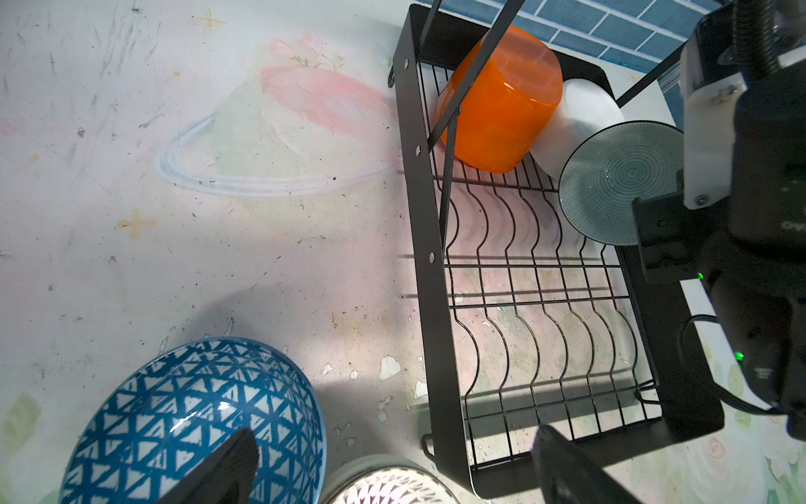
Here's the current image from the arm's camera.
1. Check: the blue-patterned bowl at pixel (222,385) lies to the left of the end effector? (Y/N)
Y
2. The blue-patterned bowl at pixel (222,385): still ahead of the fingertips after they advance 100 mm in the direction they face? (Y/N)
N
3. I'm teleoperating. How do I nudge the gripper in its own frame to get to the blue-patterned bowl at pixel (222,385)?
112 mm left, 59 mm down, 71 mm forward
